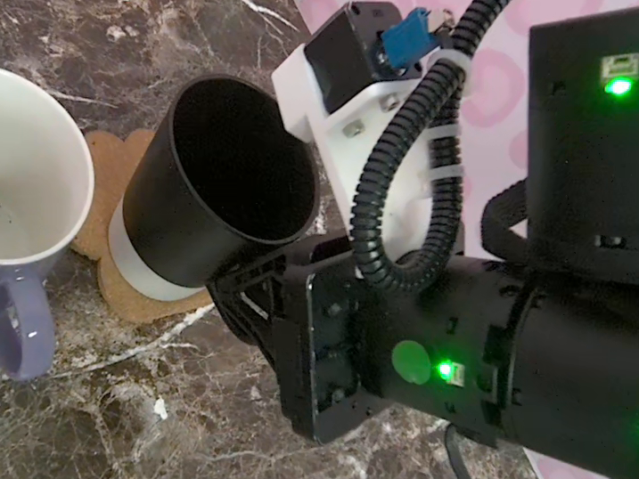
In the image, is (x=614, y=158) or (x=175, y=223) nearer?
(x=614, y=158)

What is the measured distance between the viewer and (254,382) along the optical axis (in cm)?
37.7

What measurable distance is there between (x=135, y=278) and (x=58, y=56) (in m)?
0.16

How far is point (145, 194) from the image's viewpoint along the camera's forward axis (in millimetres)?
287

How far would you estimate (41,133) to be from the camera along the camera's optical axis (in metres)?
0.26

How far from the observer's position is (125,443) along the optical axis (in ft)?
1.00

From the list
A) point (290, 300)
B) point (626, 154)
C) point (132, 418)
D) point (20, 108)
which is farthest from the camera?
point (132, 418)

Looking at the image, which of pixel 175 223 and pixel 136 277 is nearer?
pixel 175 223

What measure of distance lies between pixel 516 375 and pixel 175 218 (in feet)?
0.52

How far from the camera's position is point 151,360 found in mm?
335

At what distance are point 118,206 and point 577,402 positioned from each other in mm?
248

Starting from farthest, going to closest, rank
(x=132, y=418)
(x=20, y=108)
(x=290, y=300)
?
(x=132, y=418)
(x=20, y=108)
(x=290, y=300)

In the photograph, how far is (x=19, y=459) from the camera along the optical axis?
10.42 inches

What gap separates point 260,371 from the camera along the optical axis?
1.255 feet

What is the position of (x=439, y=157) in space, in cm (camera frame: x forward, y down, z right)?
(20.1, -2.3, 3.5)

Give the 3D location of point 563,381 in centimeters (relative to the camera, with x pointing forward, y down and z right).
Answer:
(18.3, 3.8, 6.5)

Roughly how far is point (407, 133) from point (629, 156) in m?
0.05

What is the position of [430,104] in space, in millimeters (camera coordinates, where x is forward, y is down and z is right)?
(185, -35, 29)

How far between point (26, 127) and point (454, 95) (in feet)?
0.60

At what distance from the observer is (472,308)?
0.20 metres

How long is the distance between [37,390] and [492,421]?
0.705ft

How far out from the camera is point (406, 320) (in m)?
0.22
